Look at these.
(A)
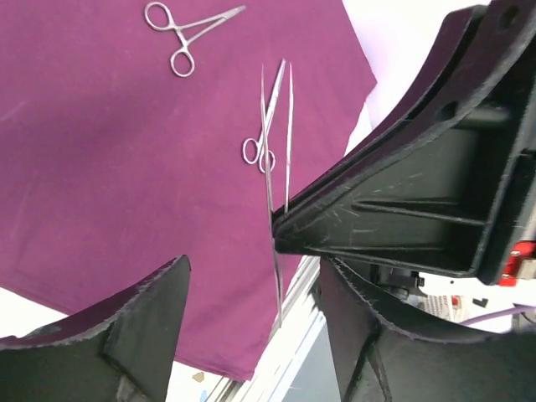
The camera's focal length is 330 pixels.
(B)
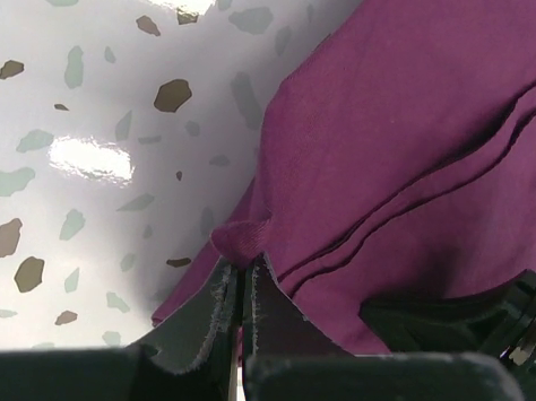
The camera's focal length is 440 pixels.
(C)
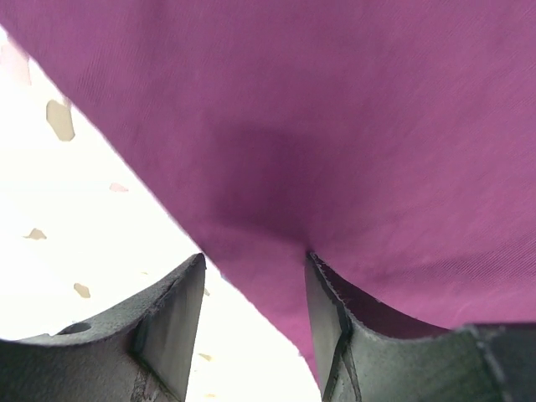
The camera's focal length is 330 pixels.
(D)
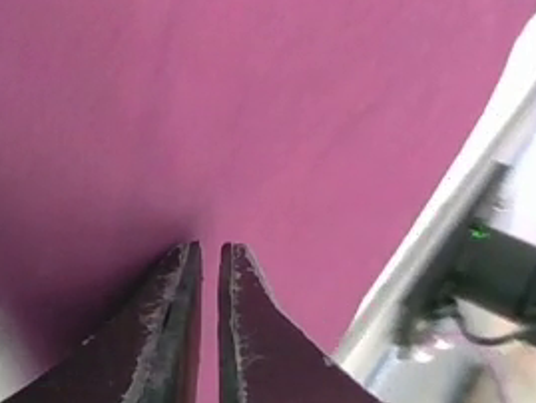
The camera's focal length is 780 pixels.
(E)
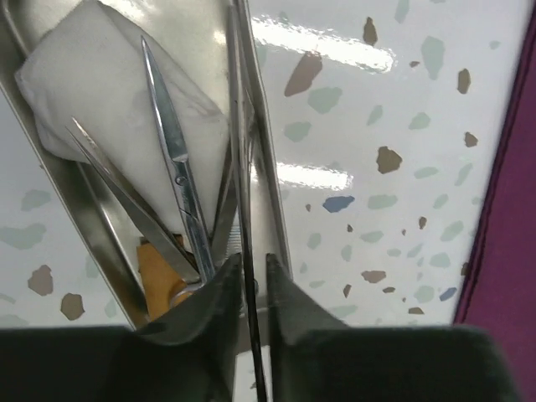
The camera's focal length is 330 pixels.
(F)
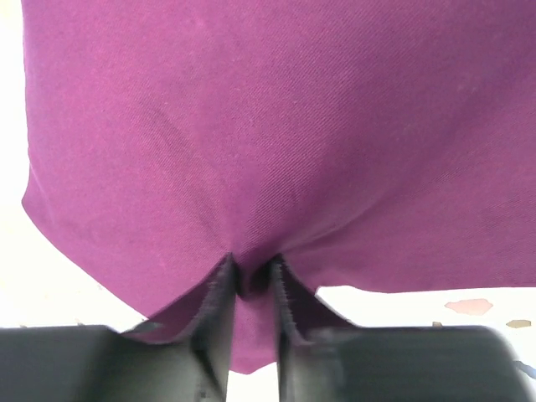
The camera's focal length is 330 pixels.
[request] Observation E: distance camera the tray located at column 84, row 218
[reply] Around 156 millimetres
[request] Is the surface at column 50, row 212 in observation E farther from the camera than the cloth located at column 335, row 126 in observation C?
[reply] Yep
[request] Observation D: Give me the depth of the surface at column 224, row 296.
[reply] Around 118 millimetres
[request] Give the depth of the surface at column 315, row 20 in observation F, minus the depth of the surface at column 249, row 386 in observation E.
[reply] -166 millimetres
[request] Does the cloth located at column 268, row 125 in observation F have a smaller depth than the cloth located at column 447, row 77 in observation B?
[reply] Yep
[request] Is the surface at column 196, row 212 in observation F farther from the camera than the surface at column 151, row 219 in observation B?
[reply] Nope
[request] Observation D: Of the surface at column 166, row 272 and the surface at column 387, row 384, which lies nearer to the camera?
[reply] The surface at column 166, row 272
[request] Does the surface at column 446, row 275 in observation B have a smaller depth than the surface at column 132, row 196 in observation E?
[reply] Nope
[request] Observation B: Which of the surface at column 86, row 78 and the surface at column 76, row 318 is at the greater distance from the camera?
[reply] The surface at column 76, row 318
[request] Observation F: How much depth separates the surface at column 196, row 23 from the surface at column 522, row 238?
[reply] Around 30 millimetres
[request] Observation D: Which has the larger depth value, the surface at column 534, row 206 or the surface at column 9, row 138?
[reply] The surface at column 534, row 206
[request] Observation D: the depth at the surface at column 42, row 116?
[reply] Around 114 millimetres
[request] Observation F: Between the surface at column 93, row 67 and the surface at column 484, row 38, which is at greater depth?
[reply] The surface at column 93, row 67
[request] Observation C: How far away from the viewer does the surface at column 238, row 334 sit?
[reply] Around 207 millimetres
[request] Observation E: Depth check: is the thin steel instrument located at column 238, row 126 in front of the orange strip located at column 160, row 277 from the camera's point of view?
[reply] Yep
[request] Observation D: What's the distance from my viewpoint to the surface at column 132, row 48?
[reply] Around 125 millimetres
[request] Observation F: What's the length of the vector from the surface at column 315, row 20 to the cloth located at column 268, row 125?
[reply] Around 34 millimetres
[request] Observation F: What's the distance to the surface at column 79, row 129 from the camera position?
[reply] Around 143 millimetres
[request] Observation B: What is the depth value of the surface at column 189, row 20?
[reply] Around 194 millimetres
